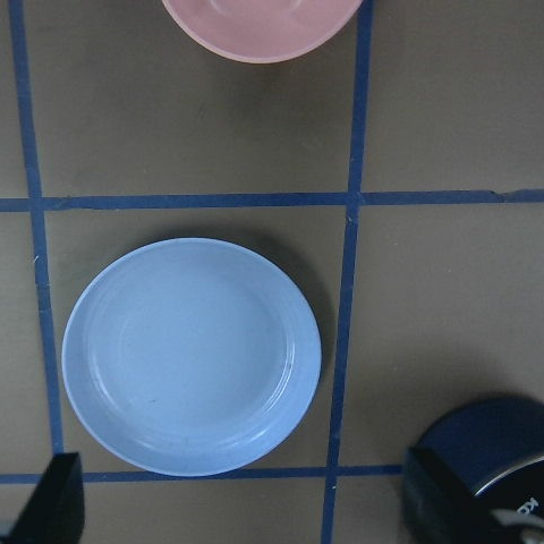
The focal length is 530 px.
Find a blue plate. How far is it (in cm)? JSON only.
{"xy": [190, 354], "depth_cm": 42.9}
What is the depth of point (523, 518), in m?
0.384
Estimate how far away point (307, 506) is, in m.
0.475
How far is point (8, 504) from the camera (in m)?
0.469
